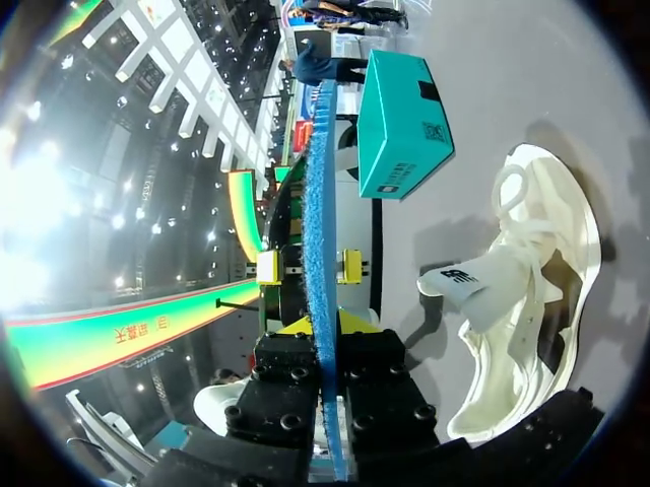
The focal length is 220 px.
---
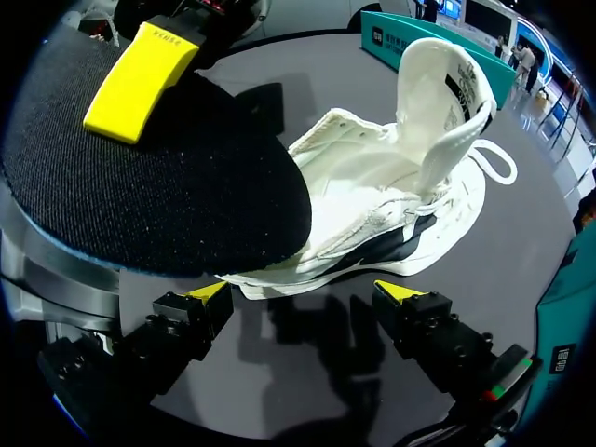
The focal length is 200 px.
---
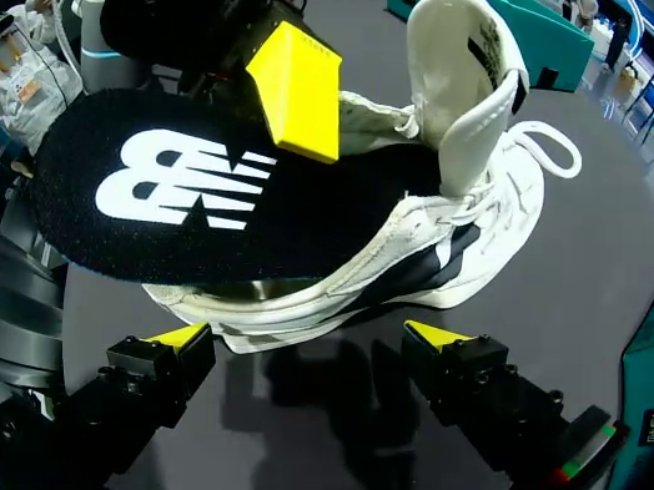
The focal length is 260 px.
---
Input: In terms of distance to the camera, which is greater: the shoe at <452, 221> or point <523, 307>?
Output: point <523, 307>
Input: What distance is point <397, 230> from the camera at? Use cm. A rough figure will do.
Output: 9 cm
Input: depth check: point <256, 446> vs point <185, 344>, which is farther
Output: point <256, 446>
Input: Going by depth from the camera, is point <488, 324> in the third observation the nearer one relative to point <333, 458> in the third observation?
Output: no
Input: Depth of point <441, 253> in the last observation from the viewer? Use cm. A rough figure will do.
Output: 12 cm
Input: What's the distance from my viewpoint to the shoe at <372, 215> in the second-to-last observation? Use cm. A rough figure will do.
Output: 8 cm
